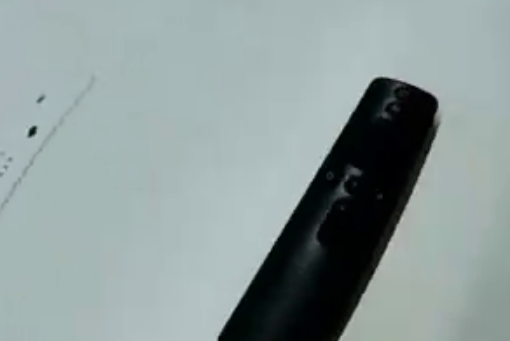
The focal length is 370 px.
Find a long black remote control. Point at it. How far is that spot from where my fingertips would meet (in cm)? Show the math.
Where the fingertips would meet: pixel (282, 339), depth: about 12.4 cm
Long black remote control: pixel (292, 315), depth: about 13.5 cm
Forward = object depth - fingertip depth = 13.5 - 12.4 = 1.1 cm
Right of the fingertips: about 0.4 cm
Down from the fingertips: about -0.5 cm
Straight-line distance = sqrt(forward^2 + right^2 + down^2) = sqrt(1.1^2 + 0.4^2 + (-0.5)^2) = 1.3 cm
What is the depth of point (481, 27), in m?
0.211
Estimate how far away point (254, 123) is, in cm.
19.4
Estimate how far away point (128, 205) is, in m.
0.182
